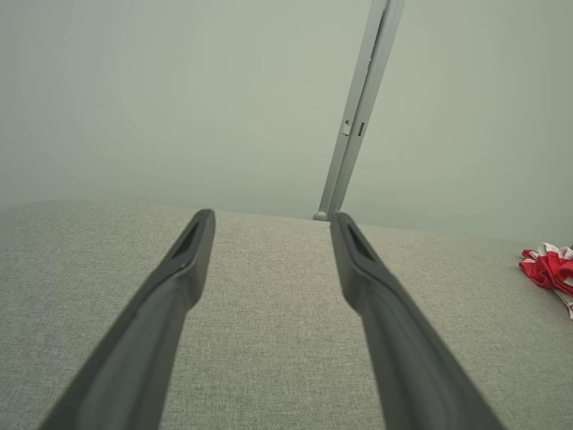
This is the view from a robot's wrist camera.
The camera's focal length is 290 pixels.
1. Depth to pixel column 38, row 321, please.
8.4 inches
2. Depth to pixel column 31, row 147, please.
20.2 inches
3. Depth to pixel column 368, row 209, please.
32.1 inches
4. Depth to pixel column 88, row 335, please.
8.5 inches
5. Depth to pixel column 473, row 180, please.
31.3 inches
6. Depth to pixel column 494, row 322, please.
12.9 inches
